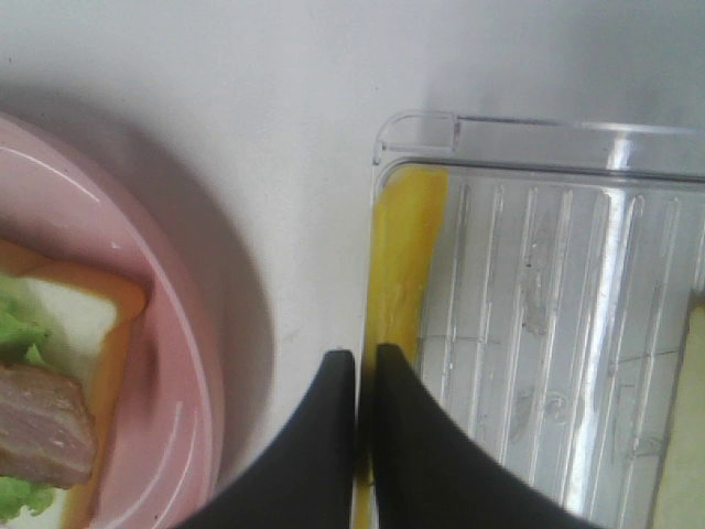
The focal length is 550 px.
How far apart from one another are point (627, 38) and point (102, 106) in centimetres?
17.8

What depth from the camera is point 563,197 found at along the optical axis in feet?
0.609

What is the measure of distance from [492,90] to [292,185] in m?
0.075

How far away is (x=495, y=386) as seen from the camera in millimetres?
200

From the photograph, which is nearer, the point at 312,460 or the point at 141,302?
the point at 312,460

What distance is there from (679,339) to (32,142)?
0.717ft

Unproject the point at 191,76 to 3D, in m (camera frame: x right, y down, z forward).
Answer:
(-0.056, -0.059, 0.193)

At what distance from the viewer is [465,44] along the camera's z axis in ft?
0.595

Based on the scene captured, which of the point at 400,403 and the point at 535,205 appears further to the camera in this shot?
the point at 535,205

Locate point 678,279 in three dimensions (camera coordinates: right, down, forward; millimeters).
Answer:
(109, 12, 186)

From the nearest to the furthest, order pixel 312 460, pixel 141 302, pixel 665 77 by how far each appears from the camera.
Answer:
pixel 312 460, pixel 665 77, pixel 141 302

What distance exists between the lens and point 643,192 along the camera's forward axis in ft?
0.598

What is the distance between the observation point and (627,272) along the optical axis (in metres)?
0.187

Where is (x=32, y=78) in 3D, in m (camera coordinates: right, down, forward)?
(-0.115, -0.060, 0.201)

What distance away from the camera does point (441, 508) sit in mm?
63

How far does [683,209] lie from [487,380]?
0.087 m

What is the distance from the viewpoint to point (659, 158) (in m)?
0.180

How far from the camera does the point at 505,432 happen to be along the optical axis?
0.202 m

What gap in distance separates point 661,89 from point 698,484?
0.138 m

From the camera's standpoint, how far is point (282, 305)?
205 mm

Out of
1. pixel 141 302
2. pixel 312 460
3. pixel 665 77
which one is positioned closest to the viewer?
pixel 312 460

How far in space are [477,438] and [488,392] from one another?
0.060 ft

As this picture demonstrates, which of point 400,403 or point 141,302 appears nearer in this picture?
point 400,403
